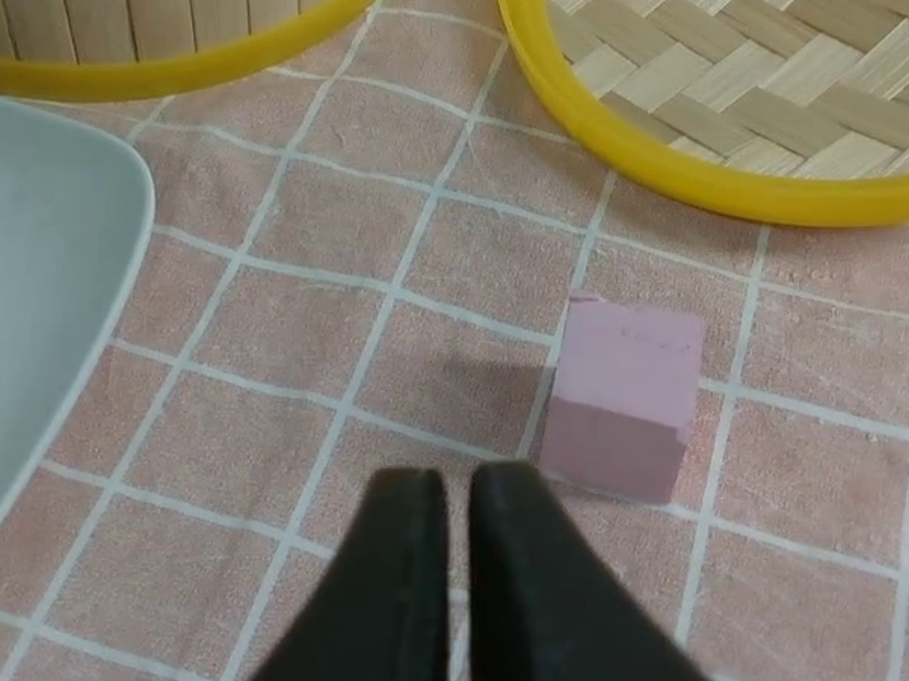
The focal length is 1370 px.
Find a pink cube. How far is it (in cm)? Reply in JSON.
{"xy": [619, 414], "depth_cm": 32.3}
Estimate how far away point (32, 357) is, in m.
0.368
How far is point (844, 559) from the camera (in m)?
0.336
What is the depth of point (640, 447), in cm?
32.9
